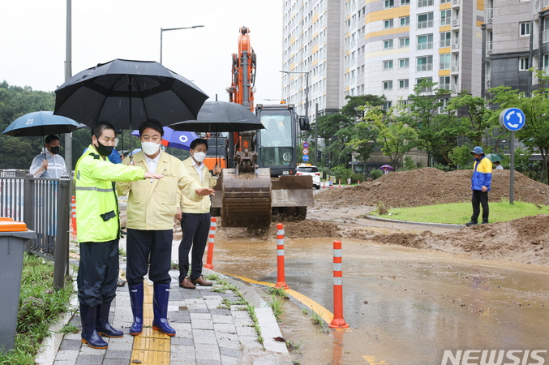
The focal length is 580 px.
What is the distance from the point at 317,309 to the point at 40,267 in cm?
347

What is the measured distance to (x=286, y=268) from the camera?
955 centimetres

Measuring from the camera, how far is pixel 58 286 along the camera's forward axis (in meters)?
6.14

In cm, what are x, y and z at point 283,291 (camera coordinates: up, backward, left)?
(-139, -737, -11)

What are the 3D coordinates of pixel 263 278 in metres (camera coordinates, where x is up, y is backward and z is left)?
(-1.46, -8.78, 0.17)

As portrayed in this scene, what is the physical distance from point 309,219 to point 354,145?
37570mm

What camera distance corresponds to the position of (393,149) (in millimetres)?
49494

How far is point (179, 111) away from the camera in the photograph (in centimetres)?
685

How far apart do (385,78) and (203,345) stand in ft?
221

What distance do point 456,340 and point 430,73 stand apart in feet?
209

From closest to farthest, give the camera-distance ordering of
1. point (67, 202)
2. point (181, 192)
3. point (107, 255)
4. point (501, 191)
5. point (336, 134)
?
point (107, 255), point (67, 202), point (181, 192), point (501, 191), point (336, 134)

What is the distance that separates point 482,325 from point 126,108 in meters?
4.75

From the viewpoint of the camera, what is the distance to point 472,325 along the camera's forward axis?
20.0 ft

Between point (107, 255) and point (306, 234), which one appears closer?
point (107, 255)

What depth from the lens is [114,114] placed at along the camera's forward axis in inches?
275

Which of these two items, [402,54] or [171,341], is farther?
[402,54]

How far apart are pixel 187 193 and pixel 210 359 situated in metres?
1.62

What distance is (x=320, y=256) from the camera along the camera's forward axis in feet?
35.5

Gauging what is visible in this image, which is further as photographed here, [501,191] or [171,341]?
[501,191]

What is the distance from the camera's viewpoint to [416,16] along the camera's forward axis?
66.9 m

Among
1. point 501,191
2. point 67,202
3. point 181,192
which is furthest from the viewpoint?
point 501,191

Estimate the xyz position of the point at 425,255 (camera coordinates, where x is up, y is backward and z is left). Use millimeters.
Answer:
(-1409, -11133, -2896)

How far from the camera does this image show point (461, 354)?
205 inches
